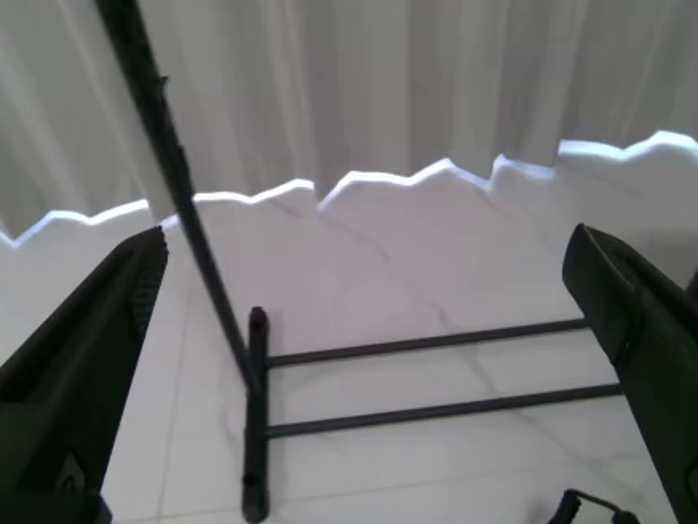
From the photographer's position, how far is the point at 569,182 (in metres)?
1.330

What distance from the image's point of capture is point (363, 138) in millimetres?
1298

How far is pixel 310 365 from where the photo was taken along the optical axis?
97.7 cm

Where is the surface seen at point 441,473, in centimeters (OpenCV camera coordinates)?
(14.6, 33.3, 81.4)

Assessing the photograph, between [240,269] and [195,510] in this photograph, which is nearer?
[195,510]

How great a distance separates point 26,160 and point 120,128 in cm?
29.3

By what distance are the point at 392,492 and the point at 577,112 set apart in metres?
1.040

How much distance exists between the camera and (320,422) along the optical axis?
0.884m

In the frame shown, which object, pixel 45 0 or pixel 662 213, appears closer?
pixel 45 0

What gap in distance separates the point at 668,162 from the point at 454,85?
0.618 meters

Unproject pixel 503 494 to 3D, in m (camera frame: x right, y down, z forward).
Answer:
(0.234, 0.352, 0.785)

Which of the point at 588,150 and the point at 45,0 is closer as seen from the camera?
the point at 45,0

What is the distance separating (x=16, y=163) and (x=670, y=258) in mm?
1539

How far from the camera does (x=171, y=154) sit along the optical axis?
498mm

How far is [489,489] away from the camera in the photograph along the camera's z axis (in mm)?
792

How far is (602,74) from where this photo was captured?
1.250 meters

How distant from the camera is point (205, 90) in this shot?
1169 millimetres

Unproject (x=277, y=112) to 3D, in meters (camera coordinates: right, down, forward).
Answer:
(-0.172, -0.362, 1.230)

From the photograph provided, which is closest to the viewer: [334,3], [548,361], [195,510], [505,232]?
[195,510]

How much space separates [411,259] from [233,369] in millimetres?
456

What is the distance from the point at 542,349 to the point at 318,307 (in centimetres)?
44.1

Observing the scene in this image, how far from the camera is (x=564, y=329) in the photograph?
98.9 cm

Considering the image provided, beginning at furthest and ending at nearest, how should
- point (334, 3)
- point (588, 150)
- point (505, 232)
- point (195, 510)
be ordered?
point (588, 150) > point (505, 232) > point (334, 3) > point (195, 510)
